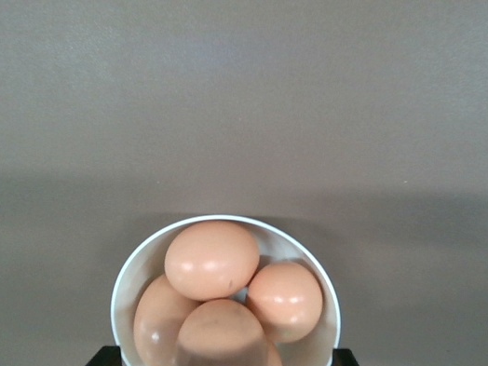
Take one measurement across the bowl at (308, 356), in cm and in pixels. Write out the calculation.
Actual size ≈ 12.2 cm
Opposite edges: (111, 318), (340, 318)
Size in pixels = 340 − 111 = 229 px
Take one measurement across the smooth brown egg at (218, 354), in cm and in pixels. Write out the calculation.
Actual size ≈ 4.1 cm
Opposite edges: (177, 354), (266, 354)
Size in pixels = 266 − 177 = 89 px
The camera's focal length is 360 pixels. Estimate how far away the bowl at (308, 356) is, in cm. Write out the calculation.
Distance = focal length × actual size ÷ size in pixels = 360 × 12.2 ÷ 229 = 19.2 cm
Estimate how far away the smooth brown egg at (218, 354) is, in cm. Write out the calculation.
Distance = focal length × actual size ÷ size in pixels = 360 × 4.1 ÷ 89 = 16.6 cm
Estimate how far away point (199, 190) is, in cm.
21.6
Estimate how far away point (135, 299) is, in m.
0.201
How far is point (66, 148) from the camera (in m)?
0.213
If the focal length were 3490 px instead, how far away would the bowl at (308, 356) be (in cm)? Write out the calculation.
Distance = focal length × actual size ÷ size in pixels = 3490 × 12.2 ÷ 229 = 185.9 cm
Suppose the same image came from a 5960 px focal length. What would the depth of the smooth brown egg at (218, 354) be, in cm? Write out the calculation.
Distance = focal length × actual size ÷ size in pixels = 5960 × 4.1 ÷ 89 = 274.6 cm
